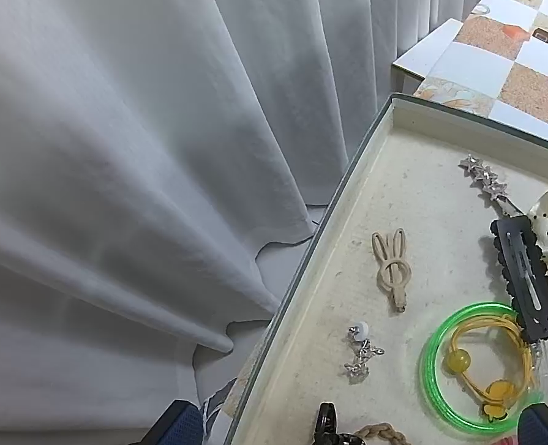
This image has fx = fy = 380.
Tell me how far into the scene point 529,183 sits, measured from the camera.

23 centimetres

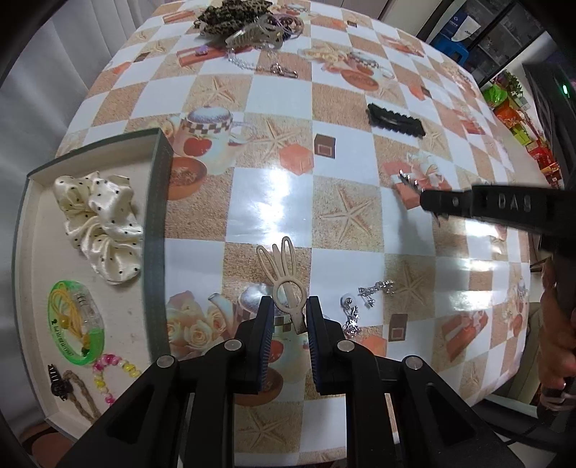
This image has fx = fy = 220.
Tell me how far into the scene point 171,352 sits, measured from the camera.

14 centimetres

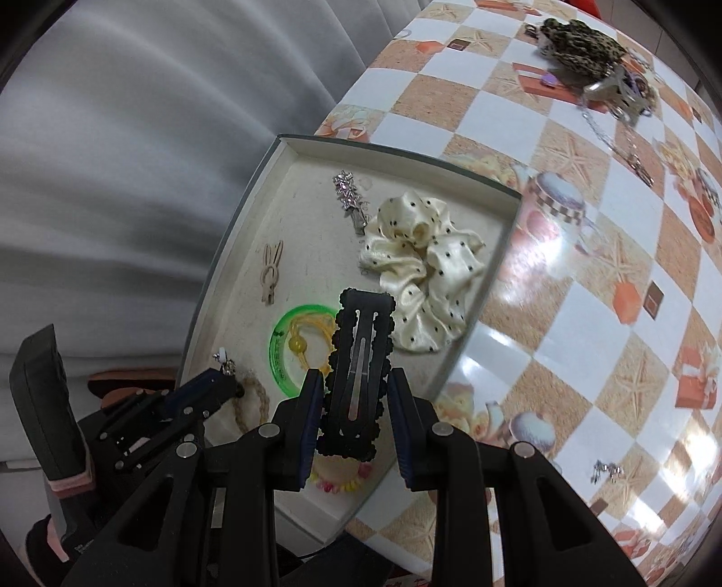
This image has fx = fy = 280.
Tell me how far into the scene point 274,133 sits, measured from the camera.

46 centimetres

